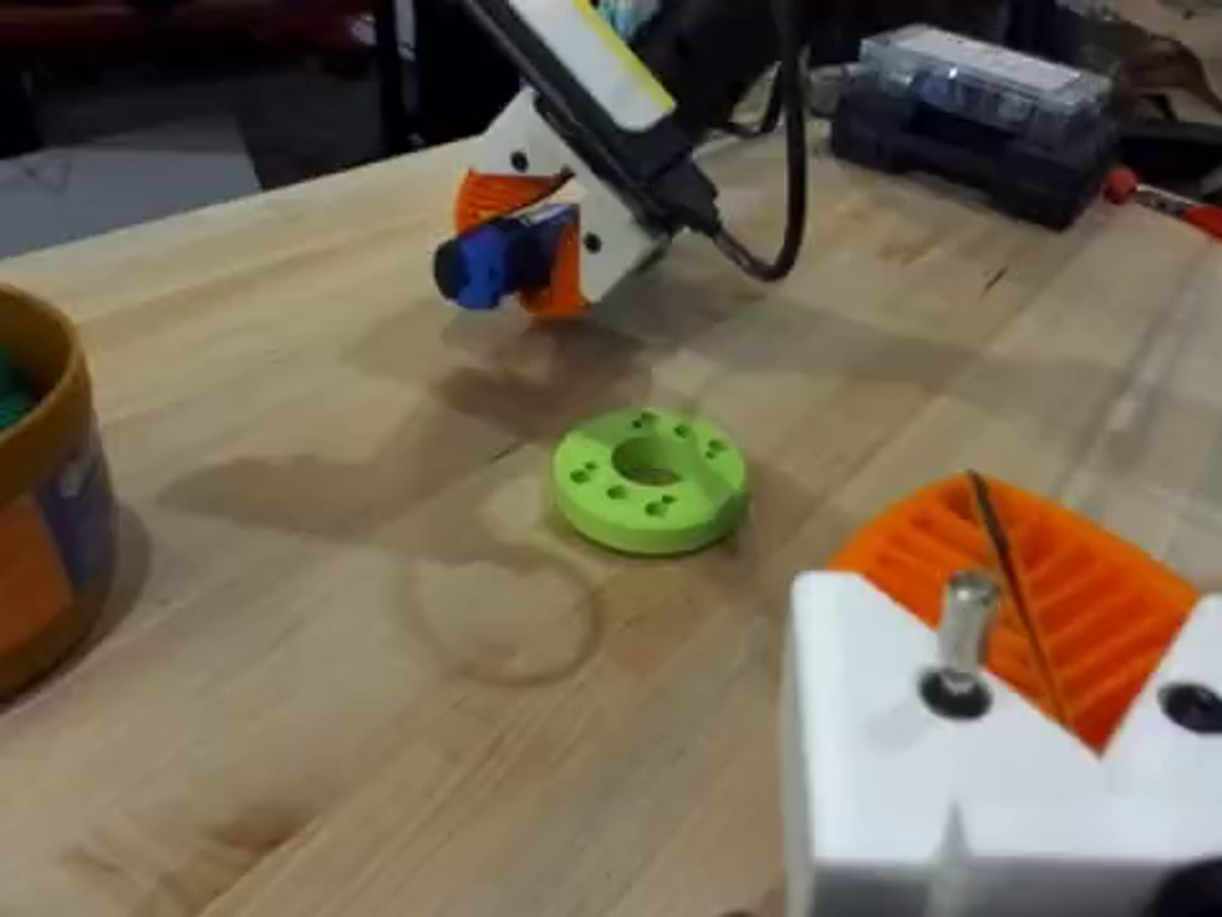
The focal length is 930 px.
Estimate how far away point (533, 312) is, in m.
0.531
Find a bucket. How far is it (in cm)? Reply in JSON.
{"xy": [26, 497], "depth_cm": 27.6}
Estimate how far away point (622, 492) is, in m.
0.406
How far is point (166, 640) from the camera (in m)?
0.334
